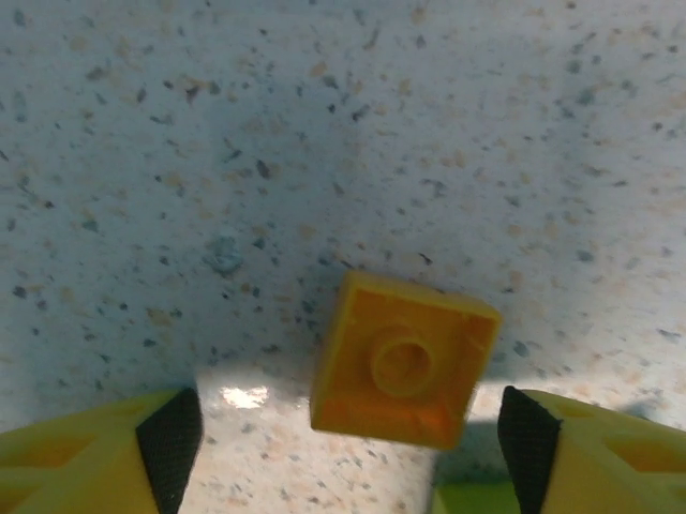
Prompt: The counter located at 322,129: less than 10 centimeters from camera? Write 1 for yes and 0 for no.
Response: 1

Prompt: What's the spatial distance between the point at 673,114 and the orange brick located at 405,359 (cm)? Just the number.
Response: 8.0

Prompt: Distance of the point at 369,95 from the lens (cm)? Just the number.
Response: 8.1

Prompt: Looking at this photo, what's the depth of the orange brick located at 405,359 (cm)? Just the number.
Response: 8.6

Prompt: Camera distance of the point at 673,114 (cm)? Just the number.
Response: 9.1

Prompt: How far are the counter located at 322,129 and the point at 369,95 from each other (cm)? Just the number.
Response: 1.1

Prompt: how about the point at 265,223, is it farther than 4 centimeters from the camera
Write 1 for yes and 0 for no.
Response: 1

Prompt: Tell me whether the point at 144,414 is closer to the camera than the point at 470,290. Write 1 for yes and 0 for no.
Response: 1

